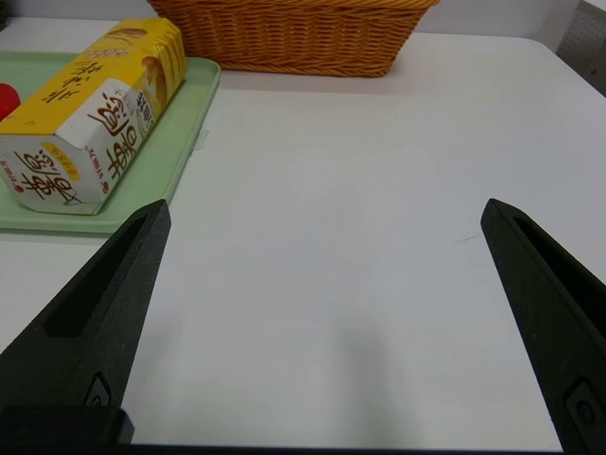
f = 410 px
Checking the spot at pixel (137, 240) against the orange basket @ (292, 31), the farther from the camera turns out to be the orange basket @ (292, 31).
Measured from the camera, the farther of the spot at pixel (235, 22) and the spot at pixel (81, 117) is the spot at pixel (235, 22).
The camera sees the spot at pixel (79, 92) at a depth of 0.26 metres.
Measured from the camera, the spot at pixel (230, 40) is 0.42 metres away.
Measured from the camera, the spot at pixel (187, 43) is 0.43 metres away.
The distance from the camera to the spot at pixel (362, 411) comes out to 0.18 metres.
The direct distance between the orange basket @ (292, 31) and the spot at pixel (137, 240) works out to 0.37 metres.
